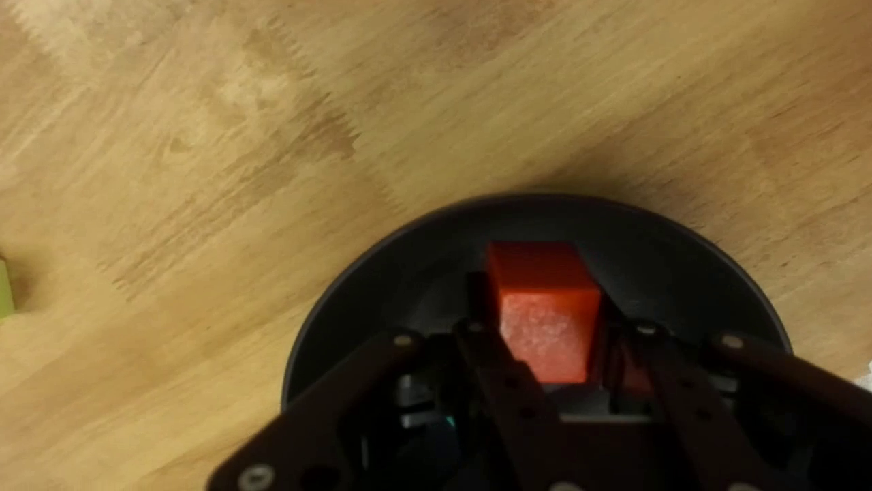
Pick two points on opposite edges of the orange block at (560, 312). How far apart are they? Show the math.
Physical span ≈ 2.8 cm
Edges: (498, 312), (597, 312)
Apparent span = 597 − 498 = 99 px
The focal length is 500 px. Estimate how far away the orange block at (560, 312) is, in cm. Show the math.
Depth = focal length × physical span / apparent span = 500 × 2.8 / 99 = 14.1 cm
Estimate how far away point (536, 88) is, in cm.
19.2
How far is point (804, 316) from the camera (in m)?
0.220
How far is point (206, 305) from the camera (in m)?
0.231
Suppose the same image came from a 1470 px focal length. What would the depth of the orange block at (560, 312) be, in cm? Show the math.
Depth = focal length × physical span / apparent span = 1470 × 2.8 / 99 = 41.6 cm
